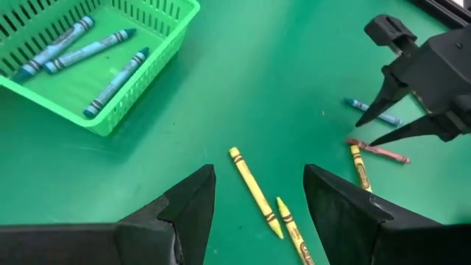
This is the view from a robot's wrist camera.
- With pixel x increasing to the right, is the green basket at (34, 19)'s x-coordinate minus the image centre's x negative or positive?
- Negative.
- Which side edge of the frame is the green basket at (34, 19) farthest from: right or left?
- Right.
